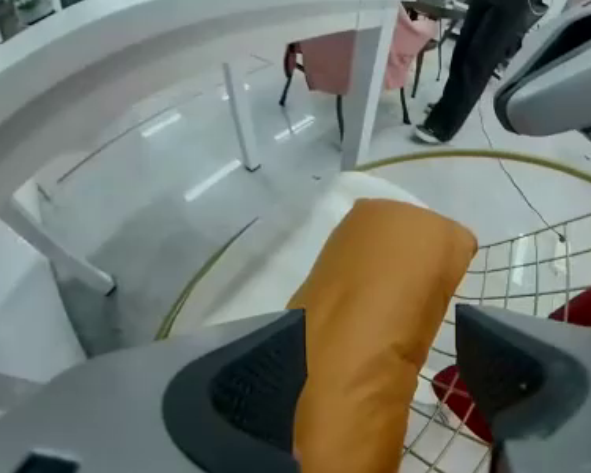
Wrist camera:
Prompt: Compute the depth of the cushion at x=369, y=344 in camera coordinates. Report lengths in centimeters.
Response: About 16.3 centimeters.

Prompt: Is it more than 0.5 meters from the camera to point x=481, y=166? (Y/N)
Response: Y.

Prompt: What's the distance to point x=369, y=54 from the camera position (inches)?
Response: About 13.0 inches.

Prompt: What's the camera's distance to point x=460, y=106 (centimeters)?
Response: About 88.8 centimeters.

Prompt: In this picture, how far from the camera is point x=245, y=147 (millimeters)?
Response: About 939 millimeters.

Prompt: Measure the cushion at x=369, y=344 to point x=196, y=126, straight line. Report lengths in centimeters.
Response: About 142.4 centimeters.

